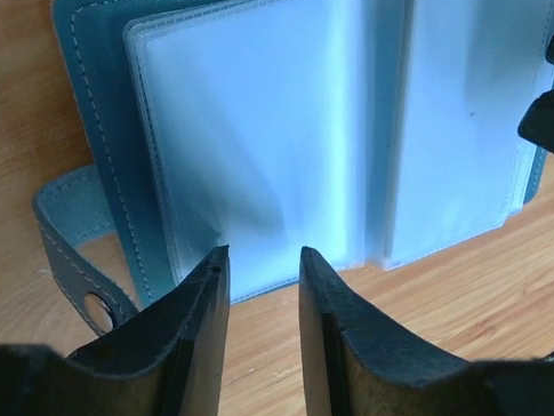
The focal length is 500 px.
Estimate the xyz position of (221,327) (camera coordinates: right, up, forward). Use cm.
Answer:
(-1.4, -2.9, 11.9)

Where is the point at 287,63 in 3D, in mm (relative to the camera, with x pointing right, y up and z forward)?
(2, 36, 121)

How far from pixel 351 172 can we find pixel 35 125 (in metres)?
0.09

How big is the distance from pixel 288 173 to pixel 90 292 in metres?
0.06

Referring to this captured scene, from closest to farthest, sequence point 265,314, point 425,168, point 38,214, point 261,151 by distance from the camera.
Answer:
point 38,214, point 261,151, point 425,168, point 265,314

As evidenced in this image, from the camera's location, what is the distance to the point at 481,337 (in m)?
0.25

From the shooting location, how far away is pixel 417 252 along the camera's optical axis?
17.3 centimetres

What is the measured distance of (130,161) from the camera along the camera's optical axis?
119 mm

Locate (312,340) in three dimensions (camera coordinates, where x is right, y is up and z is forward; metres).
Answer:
(0.007, -0.028, 0.105)

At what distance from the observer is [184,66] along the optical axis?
0.11 metres

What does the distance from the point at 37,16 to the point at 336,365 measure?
0.302 ft

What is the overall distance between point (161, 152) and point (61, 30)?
34 mm

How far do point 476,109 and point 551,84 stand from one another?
0.03m

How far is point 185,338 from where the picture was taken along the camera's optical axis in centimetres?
8.0

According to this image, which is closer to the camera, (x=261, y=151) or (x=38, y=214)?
(x=38, y=214)

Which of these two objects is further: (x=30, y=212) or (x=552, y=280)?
(x=552, y=280)

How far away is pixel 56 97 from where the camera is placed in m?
0.11

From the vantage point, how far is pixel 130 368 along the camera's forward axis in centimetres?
6.4

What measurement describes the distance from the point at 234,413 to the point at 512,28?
0.17m

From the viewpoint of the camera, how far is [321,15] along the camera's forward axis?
119mm

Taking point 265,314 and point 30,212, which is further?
point 265,314

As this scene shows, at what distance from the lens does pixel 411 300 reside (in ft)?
0.69

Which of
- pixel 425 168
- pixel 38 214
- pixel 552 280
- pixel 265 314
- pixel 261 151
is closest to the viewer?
pixel 38 214
